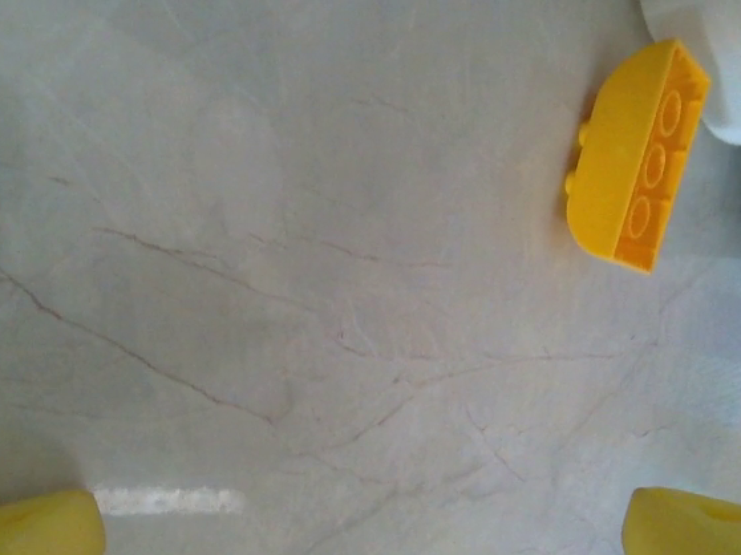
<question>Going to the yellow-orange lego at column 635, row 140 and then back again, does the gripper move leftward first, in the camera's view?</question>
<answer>no</answer>
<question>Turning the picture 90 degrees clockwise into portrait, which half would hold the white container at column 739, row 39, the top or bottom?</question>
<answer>bottom</answer>
